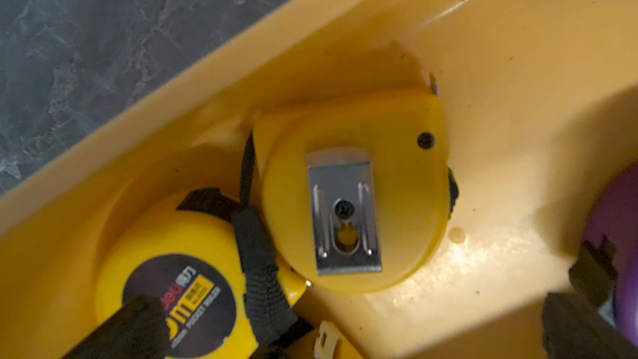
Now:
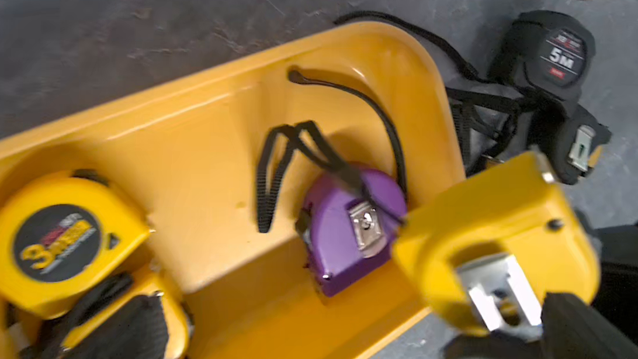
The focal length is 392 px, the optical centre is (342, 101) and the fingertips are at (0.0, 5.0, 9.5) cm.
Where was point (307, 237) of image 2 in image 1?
[607, 315]
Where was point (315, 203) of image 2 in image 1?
[622, 244]
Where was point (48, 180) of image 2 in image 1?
[148, 218]
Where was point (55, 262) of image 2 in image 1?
[181, 333]
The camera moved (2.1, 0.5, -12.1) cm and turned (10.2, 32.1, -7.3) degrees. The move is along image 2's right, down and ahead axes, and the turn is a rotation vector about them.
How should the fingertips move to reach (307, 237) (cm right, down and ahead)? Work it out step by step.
Same point in image 1: (607, 315)
Lens distortion: small
Without the rotation = (607, 315) rotated by (-10.2, -32.1, 7.3) degrees = (339, 386)
Parallax in y = 386 − 237 = 149 px
Pixels from centre = 386 − 101 = 285 px
Depth = (focal length × move down − pixels from centre × move ahead) / parallax = (392 × 0.5 − 285 × (-12.1)) / 149 = (196 − (-3448.5)) / 149 = 3644.5 / 149 = 24.5 cm
Right of the camera ≈ -2.2 cm
Down from the camera ≈ 8.0 cm
From the fingertips = (right, down, depth) − fingertips = (-2.2, 8.0, 24.5) − (0.0, 5.0, 9.5) = (-2.2, 3.0, 15.0) cm
Is that point where the fingertips would close? no
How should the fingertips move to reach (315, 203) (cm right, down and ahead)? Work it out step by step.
Same point in image 1: (622, 244)
Lens distortion: small
Without the rotation = (622, 244) rotated by (-10.2, -32.1, 7.3) degrees = (354, 313)
Parallax in y = 313 − 203 = 110 px
Pixels from centre = 313 − 101 = 212 px
Depth = (focal length × move down − pixels from centre × move ahead) / parallax = (392 × 0.5 − 212 × (-12.1)) / 110 = (196 − (-2565.2)) / 110 = 2761.2 / 110 = 25.1 cm
Right of the camera ≈ -1.7 cm
Down from the camera ≈ 6.1 cm
From the fingertips = (right, down, depth) − fingertips = (-1.7, 6.1, 25.1) − (0.0, 5.0, 9.5) = (-1.7, 1.1, 15.6) cm
Is that point where the fingertips would close? no
